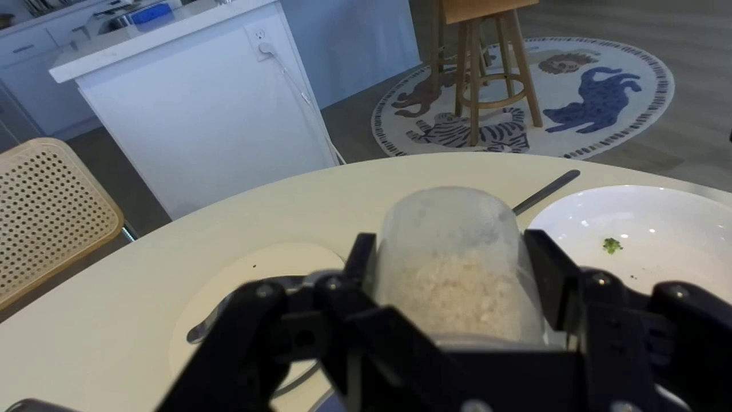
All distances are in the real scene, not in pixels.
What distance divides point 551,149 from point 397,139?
79.0cm

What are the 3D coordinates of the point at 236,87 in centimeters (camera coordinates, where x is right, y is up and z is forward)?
(-43.5, 39.3, 137.4)

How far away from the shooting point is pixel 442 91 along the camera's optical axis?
2.613 m

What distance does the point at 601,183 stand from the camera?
0.487 m

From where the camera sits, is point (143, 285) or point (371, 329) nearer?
point (371, 329)

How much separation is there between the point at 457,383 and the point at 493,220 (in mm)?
89

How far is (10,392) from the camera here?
48.0 cm

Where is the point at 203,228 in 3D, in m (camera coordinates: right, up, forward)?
(-0.253, -0.033, 0.640)

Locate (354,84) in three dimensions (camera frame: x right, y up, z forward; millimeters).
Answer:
(-106, 865, 2968)

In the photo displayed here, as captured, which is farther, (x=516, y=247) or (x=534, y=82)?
(x=534, y=82)

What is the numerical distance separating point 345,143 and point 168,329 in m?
2.005

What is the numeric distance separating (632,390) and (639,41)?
9.696 feet

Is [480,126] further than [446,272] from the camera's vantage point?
Yes

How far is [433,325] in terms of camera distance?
0.408 feet

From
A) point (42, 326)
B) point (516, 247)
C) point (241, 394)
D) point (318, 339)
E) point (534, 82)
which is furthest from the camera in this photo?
point (534, 82)

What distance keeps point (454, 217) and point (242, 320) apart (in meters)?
0.082

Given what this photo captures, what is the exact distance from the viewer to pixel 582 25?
282.3cm

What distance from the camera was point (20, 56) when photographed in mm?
3255

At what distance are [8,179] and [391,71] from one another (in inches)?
99.15

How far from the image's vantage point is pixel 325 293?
11.9cm

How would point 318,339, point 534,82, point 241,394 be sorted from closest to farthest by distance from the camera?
point 241,394
point 318,339
point 534,82

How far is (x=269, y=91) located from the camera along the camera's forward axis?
55.93 inches

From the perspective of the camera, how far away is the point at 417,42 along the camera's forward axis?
10.443 feet
